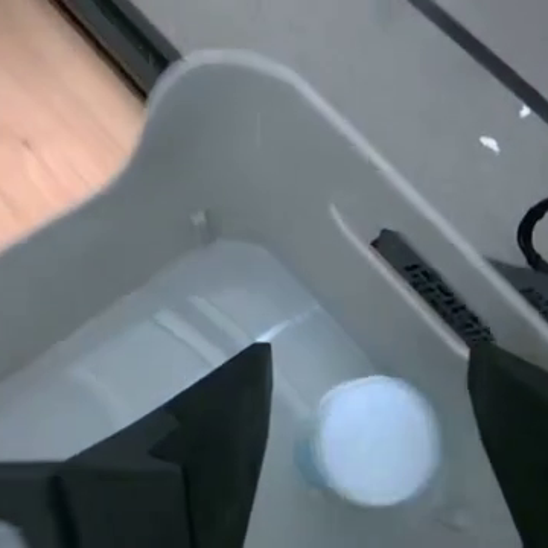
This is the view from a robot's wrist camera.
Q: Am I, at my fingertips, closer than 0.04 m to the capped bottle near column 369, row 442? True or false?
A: True.
